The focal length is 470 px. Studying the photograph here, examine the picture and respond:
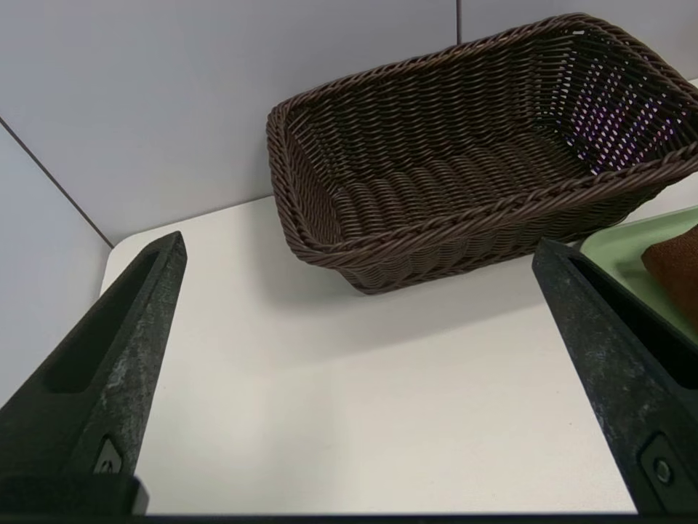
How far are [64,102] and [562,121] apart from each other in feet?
1.476

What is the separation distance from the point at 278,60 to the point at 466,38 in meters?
0.166

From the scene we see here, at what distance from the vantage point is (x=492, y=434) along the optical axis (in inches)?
12.31

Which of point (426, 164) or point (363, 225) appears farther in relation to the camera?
point (426, 164)

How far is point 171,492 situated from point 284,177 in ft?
0.801

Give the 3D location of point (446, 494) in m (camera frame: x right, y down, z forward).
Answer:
(0.060, 0.145, 0.296)

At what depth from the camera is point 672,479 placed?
0.077 metres

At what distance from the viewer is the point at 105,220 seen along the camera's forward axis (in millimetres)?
486

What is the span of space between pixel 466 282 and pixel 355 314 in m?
0.093

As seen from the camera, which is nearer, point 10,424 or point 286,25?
point 10,424

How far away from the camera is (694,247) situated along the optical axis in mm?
317

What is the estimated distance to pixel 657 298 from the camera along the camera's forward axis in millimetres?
346

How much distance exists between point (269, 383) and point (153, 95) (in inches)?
10.48

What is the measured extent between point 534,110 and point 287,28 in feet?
0.807

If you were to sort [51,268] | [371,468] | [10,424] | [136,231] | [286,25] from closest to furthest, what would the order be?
[10,424] < [371,468] < [286,25] < [51,268] < [136,231]

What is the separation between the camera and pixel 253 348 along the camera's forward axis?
1.270ft

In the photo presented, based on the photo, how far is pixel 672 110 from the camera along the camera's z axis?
0.340m

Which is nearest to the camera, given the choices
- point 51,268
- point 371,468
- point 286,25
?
point 371,468

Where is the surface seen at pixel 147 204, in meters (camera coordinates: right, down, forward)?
(-0.214, -0.061, 0.482)

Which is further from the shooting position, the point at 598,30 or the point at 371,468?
the point at 598,30

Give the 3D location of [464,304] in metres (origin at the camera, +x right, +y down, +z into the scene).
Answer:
(0.091, 0.033, 0.376)

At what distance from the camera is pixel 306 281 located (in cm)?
42.1

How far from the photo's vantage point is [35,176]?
1.364 feet
